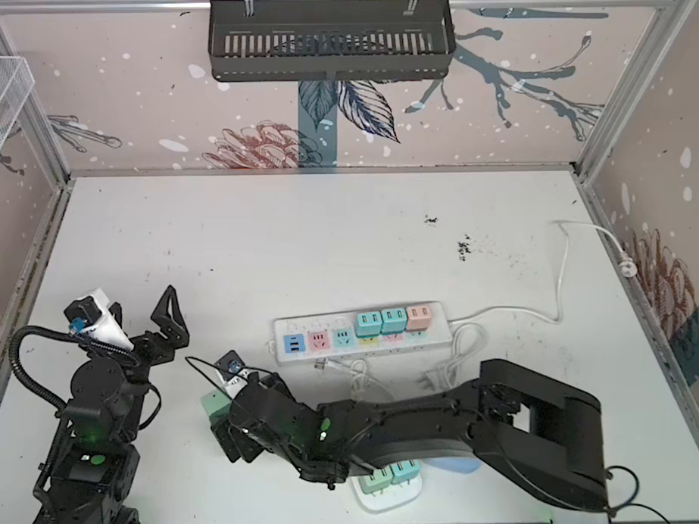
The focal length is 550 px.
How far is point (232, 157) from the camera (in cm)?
126.1
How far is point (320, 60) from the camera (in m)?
1.060
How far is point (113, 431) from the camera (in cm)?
62.7
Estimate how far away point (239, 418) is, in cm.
65.8
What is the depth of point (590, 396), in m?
0.515
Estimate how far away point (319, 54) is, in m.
1.069
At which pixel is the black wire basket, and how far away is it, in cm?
(251, 41), 95.6 cm
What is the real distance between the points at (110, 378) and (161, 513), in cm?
31.7
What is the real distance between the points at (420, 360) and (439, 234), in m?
0.289
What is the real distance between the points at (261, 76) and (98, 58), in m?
0.366
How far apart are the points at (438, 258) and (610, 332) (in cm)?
32.4
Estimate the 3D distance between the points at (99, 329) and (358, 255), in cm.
54.6
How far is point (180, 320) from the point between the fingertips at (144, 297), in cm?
8.1
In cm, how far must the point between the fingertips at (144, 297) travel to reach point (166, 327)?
10.0
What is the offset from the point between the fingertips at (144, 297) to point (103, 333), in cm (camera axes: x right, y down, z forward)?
-2.5, 3.2, -10.0
